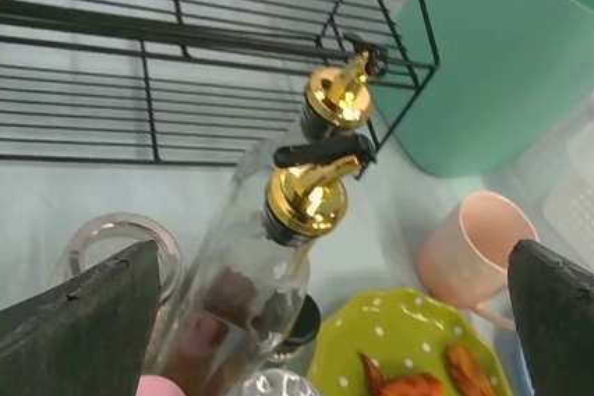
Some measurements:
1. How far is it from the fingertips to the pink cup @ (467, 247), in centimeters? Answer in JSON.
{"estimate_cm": 39.2}
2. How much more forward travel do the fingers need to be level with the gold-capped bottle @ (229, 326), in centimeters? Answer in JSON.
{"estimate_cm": 5.2}
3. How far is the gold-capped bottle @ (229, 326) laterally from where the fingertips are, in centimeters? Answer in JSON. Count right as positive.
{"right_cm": -5.2}
